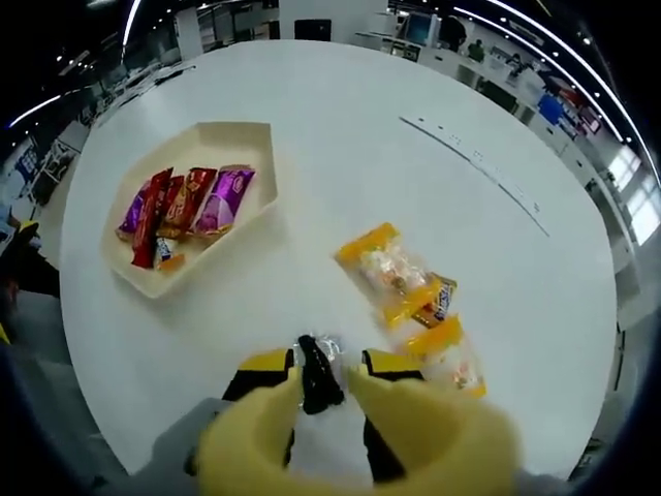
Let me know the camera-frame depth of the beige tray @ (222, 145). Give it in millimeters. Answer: 212mm.
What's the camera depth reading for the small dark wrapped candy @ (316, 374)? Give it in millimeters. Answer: 119mm.
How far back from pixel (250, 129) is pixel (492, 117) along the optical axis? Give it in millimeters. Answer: 165mm.
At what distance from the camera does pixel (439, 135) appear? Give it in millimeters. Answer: 260mm.
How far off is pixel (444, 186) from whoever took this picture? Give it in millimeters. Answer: 207mm.
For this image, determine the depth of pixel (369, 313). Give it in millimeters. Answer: 144mm.
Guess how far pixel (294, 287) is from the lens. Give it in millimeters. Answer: 151mm.
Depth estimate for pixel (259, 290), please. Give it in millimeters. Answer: 148mm.
